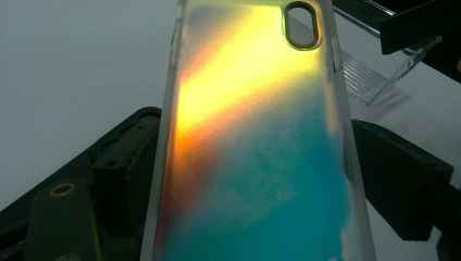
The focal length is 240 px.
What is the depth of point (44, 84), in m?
0.196
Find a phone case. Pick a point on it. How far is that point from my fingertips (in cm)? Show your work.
Where the fingertips would meet: at (251, 134), depth ≈ 11.2 cm
Phone case: at (260, 200), depth ≈ 7.9 cm
Forward = object depth − fingertip depth = 7.9 − 11.2 = -3.3 cm
Right of the fingertips ≈ 0.0 cm
Down from the fingertips ≈ 2.1 cm
Total distance = √(forward² + right² + down²) = √((-3.3)² + 0.0² + 2.1²) = 3.9 cm
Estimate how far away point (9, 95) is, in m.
0.182
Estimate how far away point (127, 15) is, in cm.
29.7
